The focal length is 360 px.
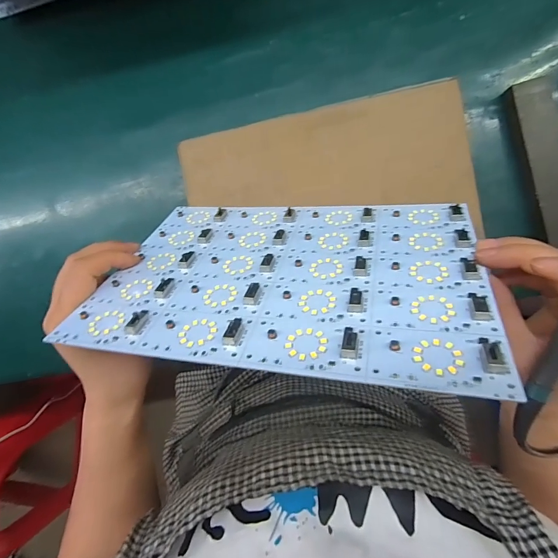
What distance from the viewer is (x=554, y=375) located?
0.611ft

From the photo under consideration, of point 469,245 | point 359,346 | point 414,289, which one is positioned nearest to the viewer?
point 359,346

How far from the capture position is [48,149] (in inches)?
13.74

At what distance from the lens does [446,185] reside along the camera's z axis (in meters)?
0.302

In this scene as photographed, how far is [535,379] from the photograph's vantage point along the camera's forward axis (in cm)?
19.1

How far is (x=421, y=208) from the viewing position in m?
0.265

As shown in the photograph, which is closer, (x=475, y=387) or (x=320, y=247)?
(x=475, y=387)

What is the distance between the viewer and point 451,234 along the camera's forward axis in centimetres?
23.1

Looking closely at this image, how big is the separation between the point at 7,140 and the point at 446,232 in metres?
0.414

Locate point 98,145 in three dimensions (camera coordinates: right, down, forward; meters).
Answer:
(-0.177, -0.131, 0.348)

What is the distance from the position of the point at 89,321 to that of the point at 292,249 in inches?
5.37

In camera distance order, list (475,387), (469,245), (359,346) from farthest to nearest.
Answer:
1. (469,245)
2. (359,346)
3. (475,387)

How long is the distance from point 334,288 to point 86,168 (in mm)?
284

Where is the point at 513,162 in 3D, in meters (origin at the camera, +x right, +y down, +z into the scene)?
(0.203, -0.100, 0.307)

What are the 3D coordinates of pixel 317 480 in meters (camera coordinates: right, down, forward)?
(0.023, 0.118, 0.209)

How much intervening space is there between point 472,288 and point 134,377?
23.2cm

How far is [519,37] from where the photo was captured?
0.995 ft

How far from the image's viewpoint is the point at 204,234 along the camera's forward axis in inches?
11.10

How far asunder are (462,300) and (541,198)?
18.5 cm

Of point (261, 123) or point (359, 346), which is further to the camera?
point (261, 123)

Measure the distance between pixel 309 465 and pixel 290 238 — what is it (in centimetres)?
15.1

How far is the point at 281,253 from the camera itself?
0.807ft

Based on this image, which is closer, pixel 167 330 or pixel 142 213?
pixel 167 330
